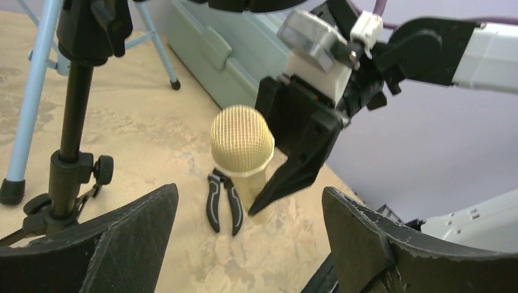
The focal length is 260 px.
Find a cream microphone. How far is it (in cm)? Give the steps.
Pixel: (242, 137)
Edge pixels: (220, 170), (272, 134)
Size in the image = √((272 - 220)² + (170 - 134)²) = 63 px
Physical size ≈ 4.5 cm
Distance = focal length · physical size / size in the image = 260 · 4.5 / 63 = 18.6 cm
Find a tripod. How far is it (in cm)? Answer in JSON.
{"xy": [94, 25], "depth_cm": 11.7}
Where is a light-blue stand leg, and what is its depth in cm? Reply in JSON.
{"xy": [13, 184], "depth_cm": 27.0}
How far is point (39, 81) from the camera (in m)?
0.271
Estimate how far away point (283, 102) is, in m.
0.250
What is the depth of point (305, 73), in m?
0.228
